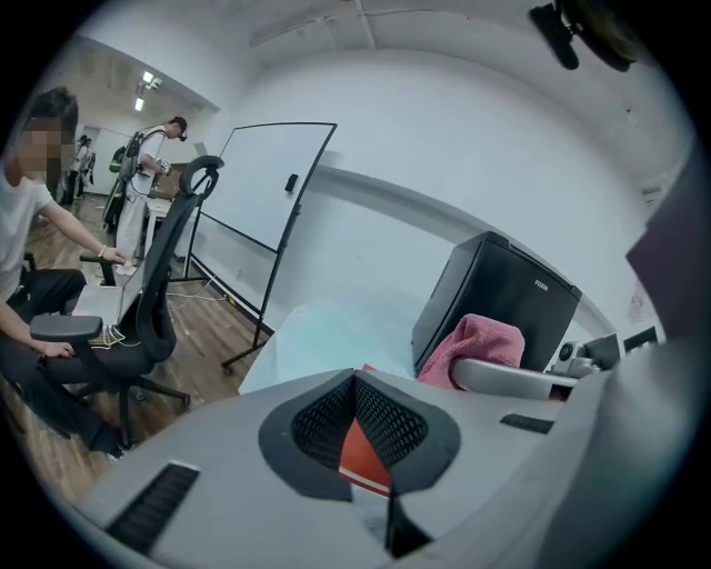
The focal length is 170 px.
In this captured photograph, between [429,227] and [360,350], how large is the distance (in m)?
0.886

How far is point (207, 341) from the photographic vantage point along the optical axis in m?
1.004

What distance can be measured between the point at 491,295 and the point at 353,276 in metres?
0.866

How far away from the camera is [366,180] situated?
100.3 cm

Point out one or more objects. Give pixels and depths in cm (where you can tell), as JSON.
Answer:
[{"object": "white wall", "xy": [468, 135]}, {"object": "whiteboard", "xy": [273, 183], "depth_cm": 93.7}]

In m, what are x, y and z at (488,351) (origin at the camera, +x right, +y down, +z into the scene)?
(0.103, 0.052, 0.105)

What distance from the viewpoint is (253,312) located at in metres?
1.483

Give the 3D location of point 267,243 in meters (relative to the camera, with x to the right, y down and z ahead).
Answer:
(-0.557, -0.255, 0.978)

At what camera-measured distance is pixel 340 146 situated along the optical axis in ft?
3.164

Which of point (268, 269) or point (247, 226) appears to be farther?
point (268, 269)

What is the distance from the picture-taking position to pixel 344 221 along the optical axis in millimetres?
1146

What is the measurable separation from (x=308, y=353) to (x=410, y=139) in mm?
1269

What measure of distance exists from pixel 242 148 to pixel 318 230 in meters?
1.014

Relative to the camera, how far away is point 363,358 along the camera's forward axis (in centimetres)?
47.9

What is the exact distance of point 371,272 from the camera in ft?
3.672

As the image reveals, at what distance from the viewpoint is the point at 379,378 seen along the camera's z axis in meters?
0.094

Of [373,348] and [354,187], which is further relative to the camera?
[354,187]

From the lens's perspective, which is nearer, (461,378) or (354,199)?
(461,378)
